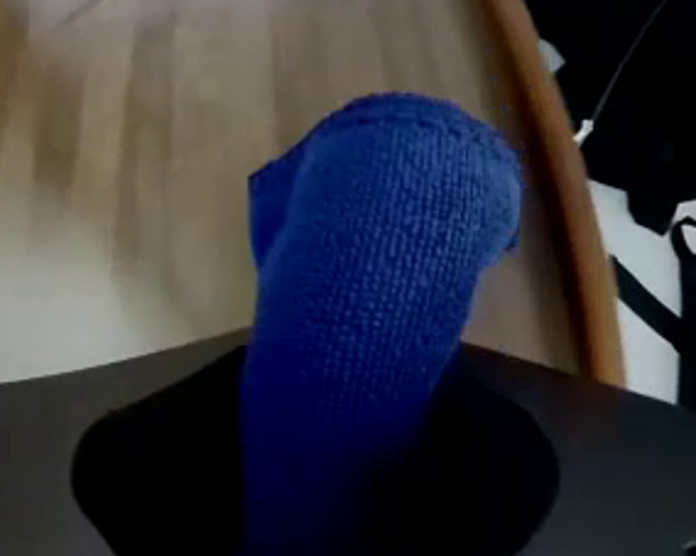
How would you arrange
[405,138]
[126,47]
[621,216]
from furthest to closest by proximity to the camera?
[621,216] > [126,47] > [405,138]

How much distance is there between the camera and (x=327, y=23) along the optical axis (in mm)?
119

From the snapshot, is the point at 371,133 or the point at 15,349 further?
the point at 15,349

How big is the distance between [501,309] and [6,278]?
0.180m

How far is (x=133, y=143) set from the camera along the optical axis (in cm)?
11.8

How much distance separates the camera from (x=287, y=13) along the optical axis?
0.119 m

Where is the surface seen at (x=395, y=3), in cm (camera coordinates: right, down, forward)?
(2.2, -10.7, 11.9)

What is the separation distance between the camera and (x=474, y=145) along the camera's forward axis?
6.9 centimetres

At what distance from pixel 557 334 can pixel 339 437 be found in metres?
0.079

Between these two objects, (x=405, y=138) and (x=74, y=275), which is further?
(x=74, y=275)

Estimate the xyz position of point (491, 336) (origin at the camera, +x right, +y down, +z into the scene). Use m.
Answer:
(0.045, 0.020, 0.119)

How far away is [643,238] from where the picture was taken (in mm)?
412

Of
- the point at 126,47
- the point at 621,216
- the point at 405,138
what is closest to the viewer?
the point at 405,138

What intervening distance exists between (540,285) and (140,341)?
0.132 m

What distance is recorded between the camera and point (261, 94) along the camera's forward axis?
11.9cm

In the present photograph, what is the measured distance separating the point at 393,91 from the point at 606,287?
9.9cm

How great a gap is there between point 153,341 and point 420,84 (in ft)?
0.426

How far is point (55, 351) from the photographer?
11.8 cm

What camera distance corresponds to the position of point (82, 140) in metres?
0.117

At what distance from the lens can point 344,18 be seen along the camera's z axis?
0.119 m

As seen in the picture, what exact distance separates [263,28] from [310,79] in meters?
0.032

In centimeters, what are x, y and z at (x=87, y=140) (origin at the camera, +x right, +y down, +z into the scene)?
(-10.2, -4.7, 11.7)

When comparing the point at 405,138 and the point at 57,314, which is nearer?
the point at 405,138
